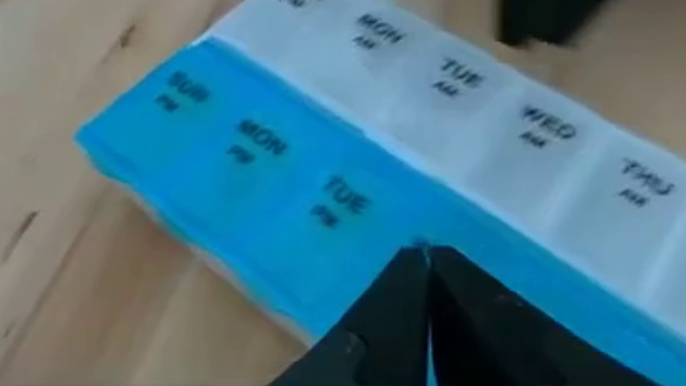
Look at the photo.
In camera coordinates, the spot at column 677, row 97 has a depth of 7.9 inches.
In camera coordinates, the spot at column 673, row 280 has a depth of 5.1 inches.
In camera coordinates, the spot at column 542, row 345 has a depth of 2.7 inches.
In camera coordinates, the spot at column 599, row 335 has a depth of 4.9 inches.
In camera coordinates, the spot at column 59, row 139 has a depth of 7.8 inches.
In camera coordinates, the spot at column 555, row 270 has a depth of 5.2 inches.
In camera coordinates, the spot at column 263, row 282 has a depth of 5.3 inches.
